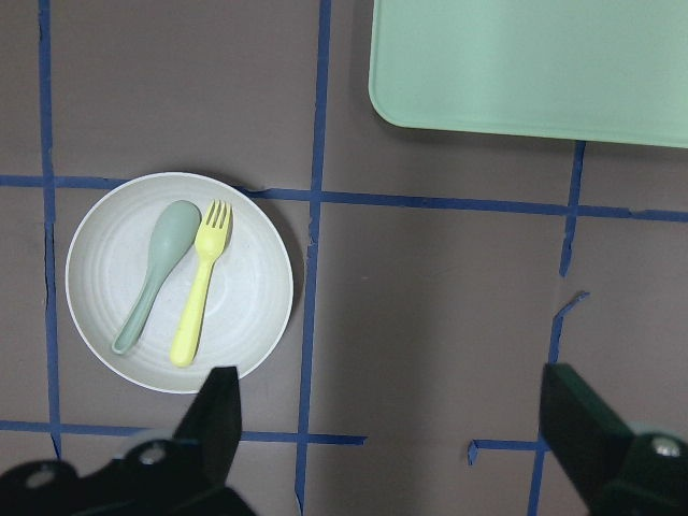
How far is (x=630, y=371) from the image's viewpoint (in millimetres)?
495

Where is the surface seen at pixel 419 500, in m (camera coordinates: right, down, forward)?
(0.068, 0.248, 0.509)

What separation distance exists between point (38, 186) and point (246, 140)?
192 millimetres

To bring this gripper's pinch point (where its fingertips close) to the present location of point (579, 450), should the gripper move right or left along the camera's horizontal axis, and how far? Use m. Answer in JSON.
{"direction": "right", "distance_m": 0.042}

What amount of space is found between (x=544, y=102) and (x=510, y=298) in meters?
0.181

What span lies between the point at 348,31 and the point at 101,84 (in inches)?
8.64

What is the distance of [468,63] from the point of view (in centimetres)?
44.0

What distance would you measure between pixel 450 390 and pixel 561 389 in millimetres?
377

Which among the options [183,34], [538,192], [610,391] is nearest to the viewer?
[183,34]

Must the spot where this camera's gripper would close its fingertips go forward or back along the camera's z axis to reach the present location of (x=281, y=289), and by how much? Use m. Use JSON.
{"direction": "forward", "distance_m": 0.299}

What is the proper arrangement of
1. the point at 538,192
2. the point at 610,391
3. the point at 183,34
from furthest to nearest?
the point at 610,391 → the point at 538,192 → the point at 183,34

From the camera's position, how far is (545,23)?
0.436 metres

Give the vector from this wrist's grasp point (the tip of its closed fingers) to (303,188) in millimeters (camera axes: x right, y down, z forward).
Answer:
(-56, -100, 298)

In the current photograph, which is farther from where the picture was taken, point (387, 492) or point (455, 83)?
point (387, 492)

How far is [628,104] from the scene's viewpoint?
449 mm

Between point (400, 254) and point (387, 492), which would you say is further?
point (387, 492)

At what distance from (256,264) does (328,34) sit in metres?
0.212

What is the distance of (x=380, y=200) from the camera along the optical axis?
0.460 metres

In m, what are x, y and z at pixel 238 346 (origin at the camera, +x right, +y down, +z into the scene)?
(-0.107, 0.085, 0.470)

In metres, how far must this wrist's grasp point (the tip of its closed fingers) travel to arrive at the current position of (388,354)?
0.330

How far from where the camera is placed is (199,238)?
448 mm

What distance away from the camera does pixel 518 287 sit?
0.477 meters

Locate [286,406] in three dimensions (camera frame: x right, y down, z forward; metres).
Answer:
(-0.065, 0.147, 0.491)

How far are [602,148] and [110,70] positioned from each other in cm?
44.3

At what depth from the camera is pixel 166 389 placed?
1.509ft

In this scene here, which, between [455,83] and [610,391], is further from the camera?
[610,391]

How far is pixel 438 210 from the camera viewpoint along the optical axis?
1.517 feet
